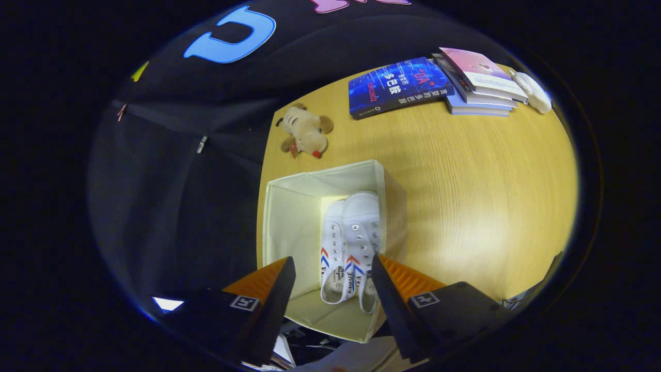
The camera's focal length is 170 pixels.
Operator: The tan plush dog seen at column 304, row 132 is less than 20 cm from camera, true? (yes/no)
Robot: No
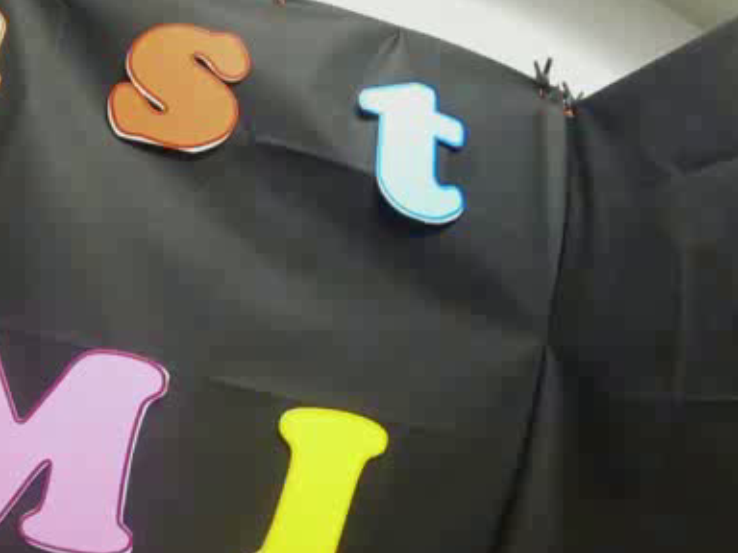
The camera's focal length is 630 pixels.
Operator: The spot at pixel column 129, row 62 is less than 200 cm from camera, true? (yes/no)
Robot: Yes
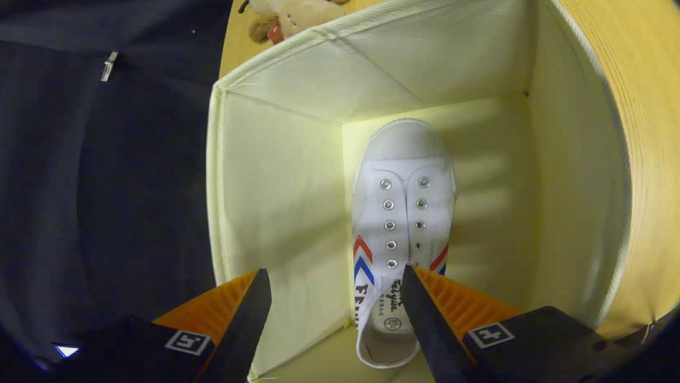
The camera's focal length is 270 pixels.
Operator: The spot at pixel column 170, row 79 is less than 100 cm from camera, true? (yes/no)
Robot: Yes
